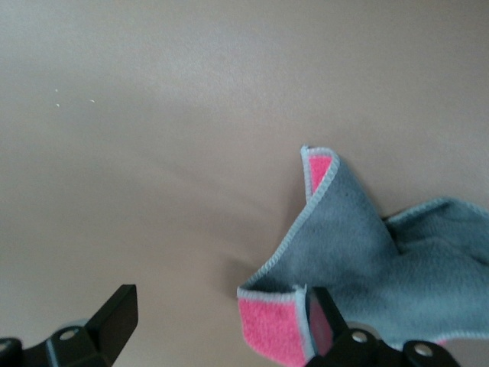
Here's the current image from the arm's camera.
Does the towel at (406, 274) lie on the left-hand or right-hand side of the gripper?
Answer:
Measured against the claw, the towel lies right.
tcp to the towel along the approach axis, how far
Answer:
Depth-wise, along the approach, the towel lies in front of the fingers by 6 millimeters.
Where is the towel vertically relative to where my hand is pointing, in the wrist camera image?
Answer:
To line the gripper up with the towel in its own frame, it must move 7 millimeters up.
